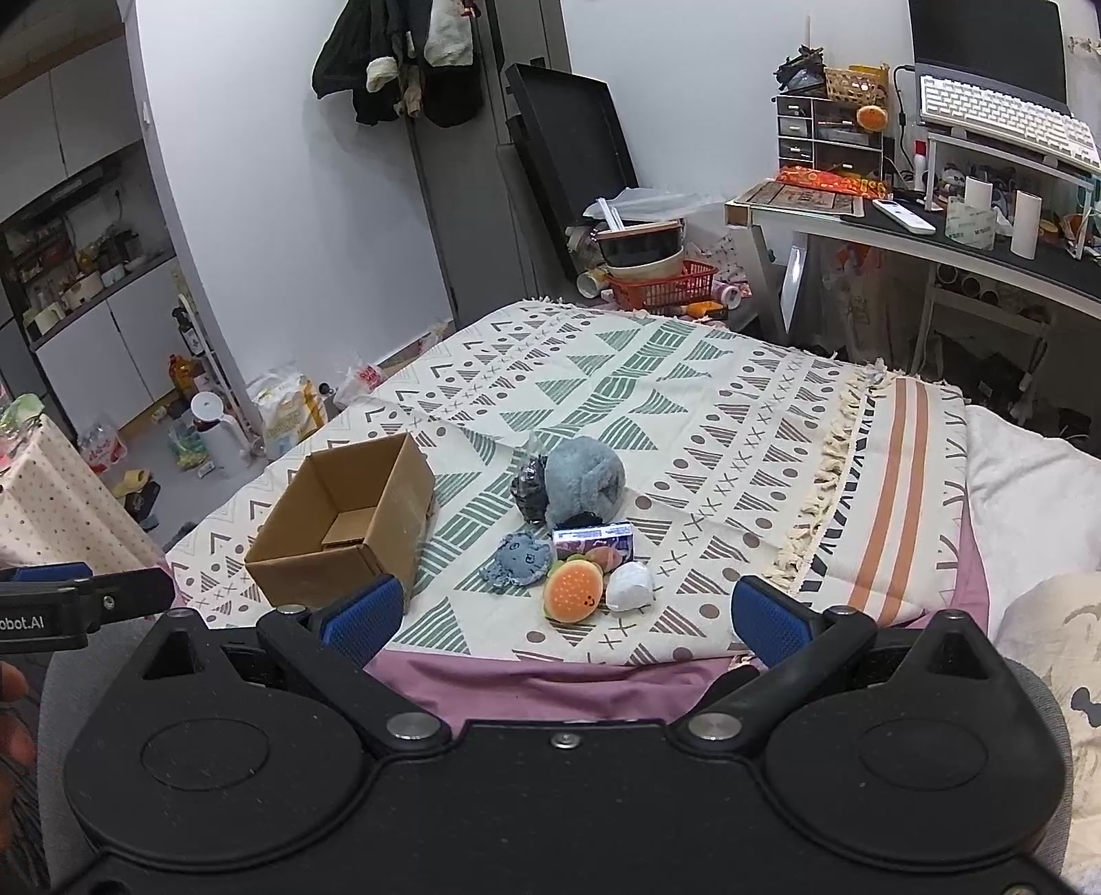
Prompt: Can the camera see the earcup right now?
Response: no

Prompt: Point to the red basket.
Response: [665, 286]

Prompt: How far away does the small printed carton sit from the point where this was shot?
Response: Roughly 45.2 cm.

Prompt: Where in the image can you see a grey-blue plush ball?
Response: [585, 486]

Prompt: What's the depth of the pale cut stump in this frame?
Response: I can't see the pale cut stump here.

